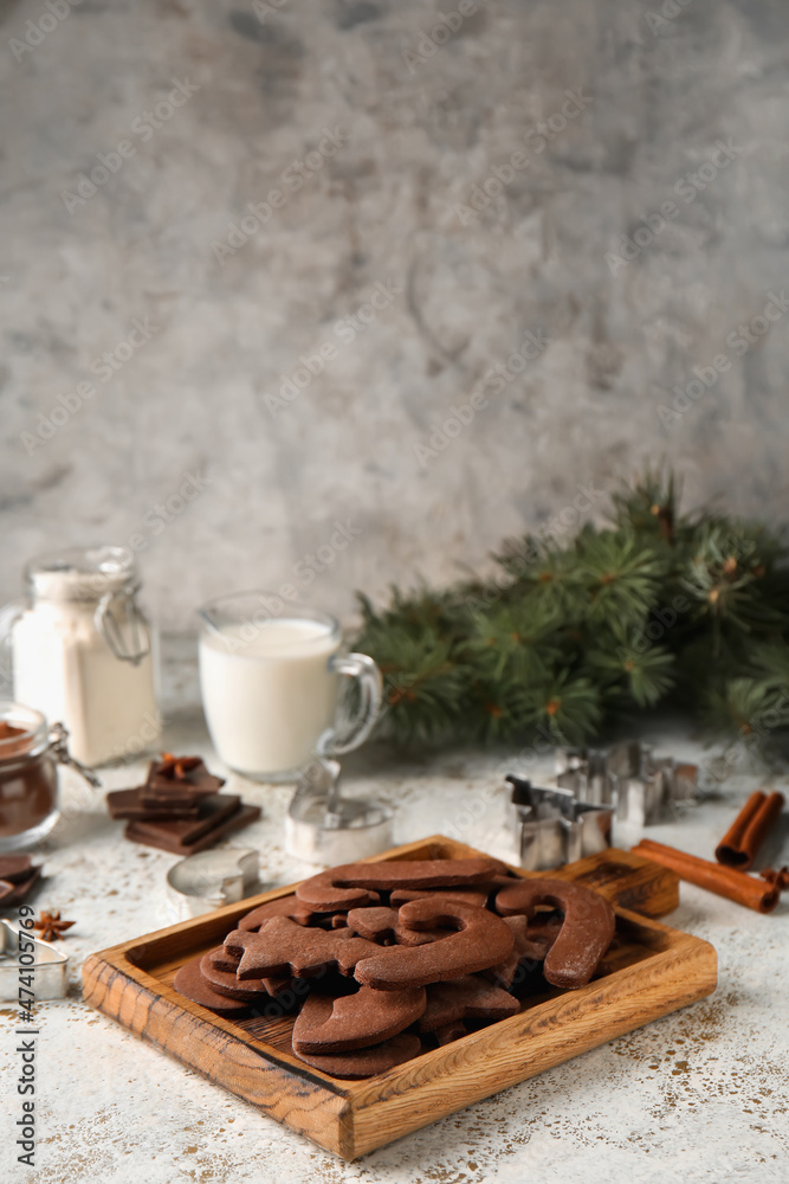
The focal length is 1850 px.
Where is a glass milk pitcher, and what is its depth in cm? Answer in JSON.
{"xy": [279, 684], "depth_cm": 98.4}
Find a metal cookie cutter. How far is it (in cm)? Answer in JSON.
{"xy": [627, 780], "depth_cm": 94.2}
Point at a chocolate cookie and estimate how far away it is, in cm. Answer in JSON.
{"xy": [388, 877], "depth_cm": 79.4}
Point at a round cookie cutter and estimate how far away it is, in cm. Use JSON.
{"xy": [334, 819], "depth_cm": 92.3}
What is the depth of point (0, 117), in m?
1.205
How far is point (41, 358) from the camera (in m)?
1.256
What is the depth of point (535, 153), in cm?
120.9
